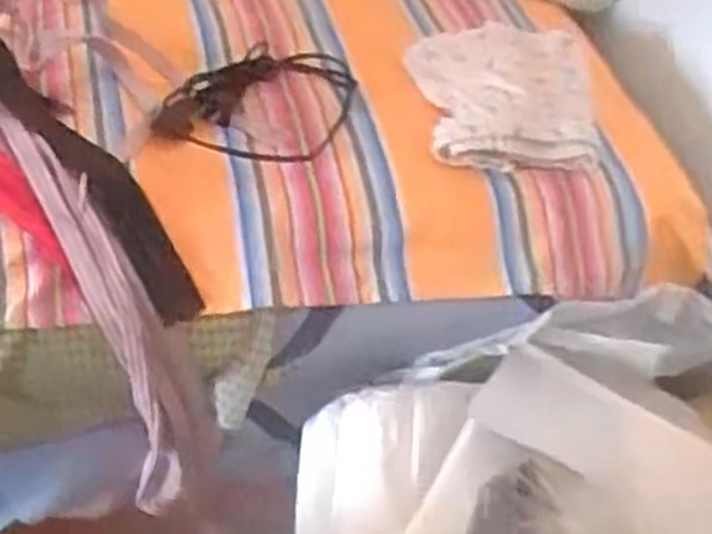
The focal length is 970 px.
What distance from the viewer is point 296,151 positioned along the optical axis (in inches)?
27.13

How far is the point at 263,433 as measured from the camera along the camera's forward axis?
0.739 m

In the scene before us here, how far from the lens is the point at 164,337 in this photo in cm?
63.5

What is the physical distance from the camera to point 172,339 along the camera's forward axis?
634mm

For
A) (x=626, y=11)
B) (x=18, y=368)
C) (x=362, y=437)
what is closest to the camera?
(x=18, y=368)

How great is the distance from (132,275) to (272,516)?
261 mm

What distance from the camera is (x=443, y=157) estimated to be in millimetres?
714

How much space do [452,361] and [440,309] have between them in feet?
0.151

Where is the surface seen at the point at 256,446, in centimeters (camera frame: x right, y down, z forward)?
(-7.7, 13.8, 74.5)

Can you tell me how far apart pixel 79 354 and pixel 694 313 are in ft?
1.492

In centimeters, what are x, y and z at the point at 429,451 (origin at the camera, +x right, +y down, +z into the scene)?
(4.7, 12.0, 64.0)

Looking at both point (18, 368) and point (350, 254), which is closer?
point (18, 368)

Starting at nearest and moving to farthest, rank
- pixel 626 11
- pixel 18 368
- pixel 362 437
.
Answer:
pixel 18 368, pixel 362 437, pixel 626 11

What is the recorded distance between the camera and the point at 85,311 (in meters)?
0.625

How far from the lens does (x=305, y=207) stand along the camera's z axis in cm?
69.1

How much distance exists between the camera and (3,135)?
0.663 meters

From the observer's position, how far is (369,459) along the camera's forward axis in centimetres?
66.1

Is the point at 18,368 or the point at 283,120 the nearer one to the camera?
the point at 18,368

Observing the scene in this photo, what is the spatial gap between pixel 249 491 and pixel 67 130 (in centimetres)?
31.8

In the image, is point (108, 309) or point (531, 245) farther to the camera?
point (531, 245)

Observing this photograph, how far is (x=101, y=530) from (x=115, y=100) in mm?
364

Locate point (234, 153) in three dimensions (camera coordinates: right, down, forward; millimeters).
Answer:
(-84, -79, 663)

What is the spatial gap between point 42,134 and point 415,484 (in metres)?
0.352
